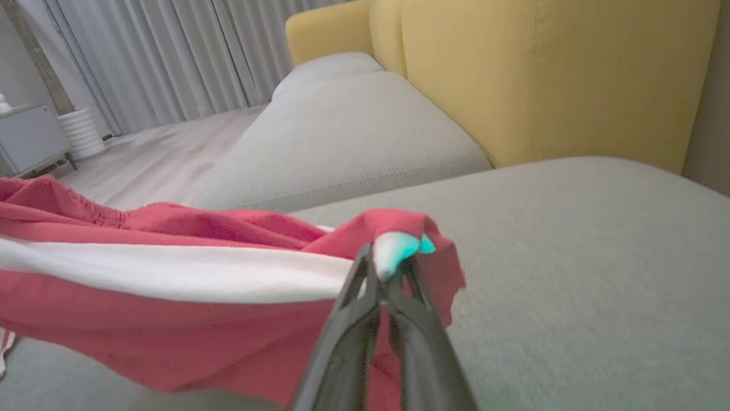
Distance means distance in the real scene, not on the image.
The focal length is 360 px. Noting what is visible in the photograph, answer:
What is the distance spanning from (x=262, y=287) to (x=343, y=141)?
1.886 ft

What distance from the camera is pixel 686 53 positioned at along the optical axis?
485 millimetres

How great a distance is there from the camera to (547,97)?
1.698 feet

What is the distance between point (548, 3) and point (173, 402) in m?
0.586

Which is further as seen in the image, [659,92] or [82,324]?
[659,92]

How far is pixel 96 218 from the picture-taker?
20.5cm

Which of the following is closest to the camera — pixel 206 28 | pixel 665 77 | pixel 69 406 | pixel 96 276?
pixel 96 276

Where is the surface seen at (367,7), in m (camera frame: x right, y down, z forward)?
(0.020, -1.351, 2.505)

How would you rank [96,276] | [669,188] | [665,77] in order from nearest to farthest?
[96,276] → [669,188] → [665,77]

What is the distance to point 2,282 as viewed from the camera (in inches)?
5.84

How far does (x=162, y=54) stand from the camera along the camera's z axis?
10.839 feet

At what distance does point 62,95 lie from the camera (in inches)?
111.07

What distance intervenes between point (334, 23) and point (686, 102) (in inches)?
95.39

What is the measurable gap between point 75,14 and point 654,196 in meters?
4.232

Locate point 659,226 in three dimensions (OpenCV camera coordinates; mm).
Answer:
(254, 17, 291)

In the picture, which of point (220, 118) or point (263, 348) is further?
point (220, 118)

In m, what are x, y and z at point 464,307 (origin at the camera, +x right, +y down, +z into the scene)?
(0.070, 0.071, 0.244)

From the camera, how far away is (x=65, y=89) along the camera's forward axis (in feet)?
10.164

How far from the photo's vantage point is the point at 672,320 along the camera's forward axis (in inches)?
8.21

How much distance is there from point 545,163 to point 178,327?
18.03 inches

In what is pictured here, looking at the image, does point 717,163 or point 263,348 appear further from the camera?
point 717,163

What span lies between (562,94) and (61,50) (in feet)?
13.439

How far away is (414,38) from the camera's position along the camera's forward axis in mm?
1218
